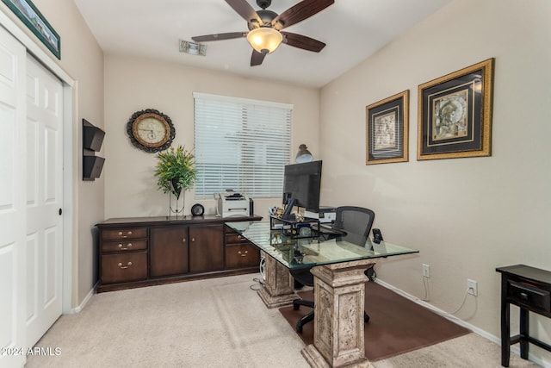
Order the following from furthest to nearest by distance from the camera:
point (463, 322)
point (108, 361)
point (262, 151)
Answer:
1. point (262, 151)
2. point (463, 322)
3. point (108, 361)

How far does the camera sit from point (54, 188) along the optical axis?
2.18 m

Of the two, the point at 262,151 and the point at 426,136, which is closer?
the point at 426,136

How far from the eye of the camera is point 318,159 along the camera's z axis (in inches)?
179

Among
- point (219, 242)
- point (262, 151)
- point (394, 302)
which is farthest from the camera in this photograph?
point (262, 151)

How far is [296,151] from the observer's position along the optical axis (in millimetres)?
4387

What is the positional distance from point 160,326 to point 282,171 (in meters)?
2.76

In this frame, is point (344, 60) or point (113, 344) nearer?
point (113, 344)

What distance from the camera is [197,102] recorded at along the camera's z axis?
377 centimetres

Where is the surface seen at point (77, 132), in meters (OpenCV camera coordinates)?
(-1.87, -0.49, 2.39)

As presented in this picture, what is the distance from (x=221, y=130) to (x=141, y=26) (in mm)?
1589

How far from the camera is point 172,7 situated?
2408 millimetres

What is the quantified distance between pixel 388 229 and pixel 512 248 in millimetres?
1209

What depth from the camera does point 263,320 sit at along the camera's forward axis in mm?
2301

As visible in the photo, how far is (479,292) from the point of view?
2127 mm

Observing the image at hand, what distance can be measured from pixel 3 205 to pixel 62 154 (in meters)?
0.96

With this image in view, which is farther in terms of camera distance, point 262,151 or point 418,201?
point 262,151

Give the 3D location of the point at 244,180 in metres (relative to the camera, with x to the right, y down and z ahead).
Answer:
(-0.49, -0.06, 4.06)

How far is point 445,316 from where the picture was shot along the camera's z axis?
236cm

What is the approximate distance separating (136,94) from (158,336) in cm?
298

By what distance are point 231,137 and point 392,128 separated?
7.50 ft

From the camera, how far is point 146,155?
3.50m

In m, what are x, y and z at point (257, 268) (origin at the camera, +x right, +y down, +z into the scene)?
(-0.25, 1.18, 3.54)
